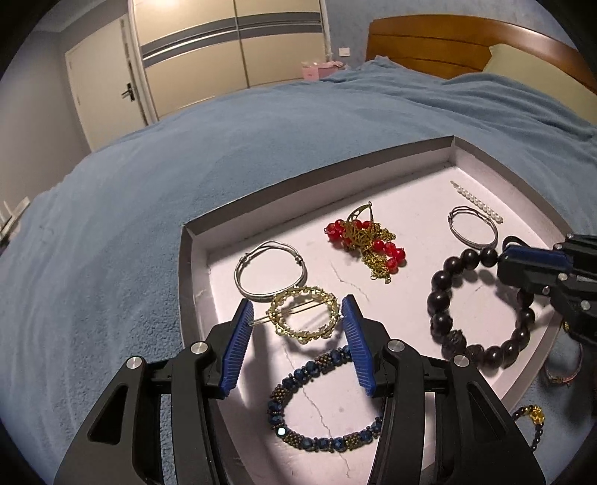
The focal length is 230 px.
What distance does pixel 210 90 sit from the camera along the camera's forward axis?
162.8cm

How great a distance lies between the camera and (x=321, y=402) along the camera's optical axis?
92 millimetres

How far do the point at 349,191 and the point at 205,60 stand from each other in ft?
7.206

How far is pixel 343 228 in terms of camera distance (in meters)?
0.152

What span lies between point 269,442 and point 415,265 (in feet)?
0.451

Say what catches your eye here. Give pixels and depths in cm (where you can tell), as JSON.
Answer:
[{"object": "blue bedspread", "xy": [112, 224], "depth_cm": 22.2}, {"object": "silver bangle", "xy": [270, 270]}, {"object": "blue beaded bracelet", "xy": [324, 404]}, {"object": "gold hair clip", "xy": [304, 318], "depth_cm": 12.6}]

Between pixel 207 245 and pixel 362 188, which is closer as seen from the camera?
pixel 207 245

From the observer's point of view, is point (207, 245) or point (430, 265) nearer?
point (430, 265)

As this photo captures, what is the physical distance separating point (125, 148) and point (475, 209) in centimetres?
94.7

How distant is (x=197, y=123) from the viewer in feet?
1.899

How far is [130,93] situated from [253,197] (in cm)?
288.6

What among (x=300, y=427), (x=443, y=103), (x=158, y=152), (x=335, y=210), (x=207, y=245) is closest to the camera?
(x=300, y=427)

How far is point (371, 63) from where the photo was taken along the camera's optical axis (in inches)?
40.44

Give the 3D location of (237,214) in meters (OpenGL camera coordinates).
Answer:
(-0.043, 0.023, -0.159)

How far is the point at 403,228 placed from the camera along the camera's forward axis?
0.164 m

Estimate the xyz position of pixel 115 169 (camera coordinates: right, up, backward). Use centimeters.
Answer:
(-45.7, 19.4, -41.7)

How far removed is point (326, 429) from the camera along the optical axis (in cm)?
8.1

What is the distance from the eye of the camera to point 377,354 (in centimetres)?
7.6
